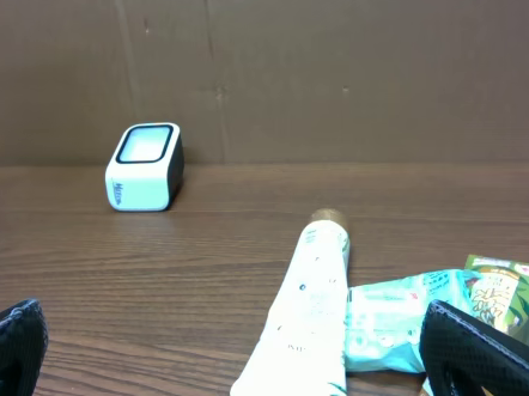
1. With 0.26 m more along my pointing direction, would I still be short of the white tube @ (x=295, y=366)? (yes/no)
no
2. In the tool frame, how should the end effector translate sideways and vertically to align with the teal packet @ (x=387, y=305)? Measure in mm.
right: 118 mm, then down: 139 mm
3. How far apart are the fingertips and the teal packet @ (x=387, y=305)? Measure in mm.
241 mm
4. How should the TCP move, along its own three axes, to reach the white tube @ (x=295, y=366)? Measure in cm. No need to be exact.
right: 4 cm, then down: 15 cm, then forward: 11 cm
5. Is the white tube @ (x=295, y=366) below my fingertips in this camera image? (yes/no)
yes
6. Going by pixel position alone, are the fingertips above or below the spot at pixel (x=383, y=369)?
above
